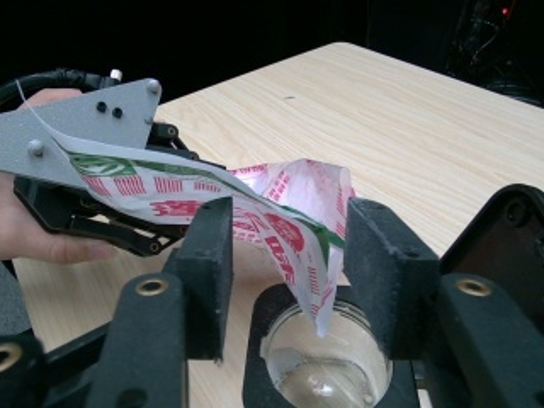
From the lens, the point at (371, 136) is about 44.4 cm away.
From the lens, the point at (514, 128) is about 44.9 cm away.
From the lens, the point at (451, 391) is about 6.8 cm away.
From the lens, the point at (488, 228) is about 15.1 cm away.
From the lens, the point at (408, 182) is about 38.2 cm away.
